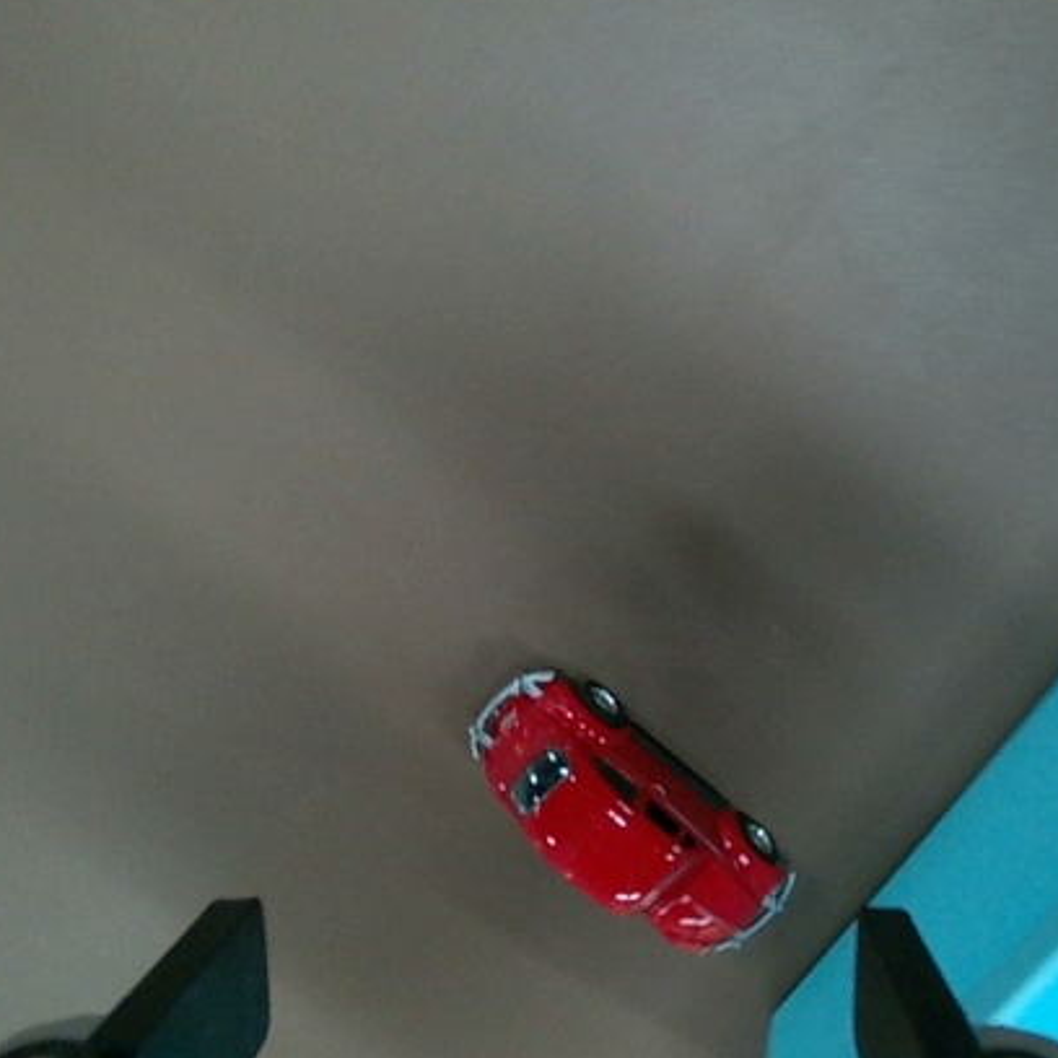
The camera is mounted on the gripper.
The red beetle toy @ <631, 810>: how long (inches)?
4.4 inches.

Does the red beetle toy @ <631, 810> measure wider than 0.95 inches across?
Yep.

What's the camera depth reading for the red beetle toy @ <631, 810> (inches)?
11.7 inches.

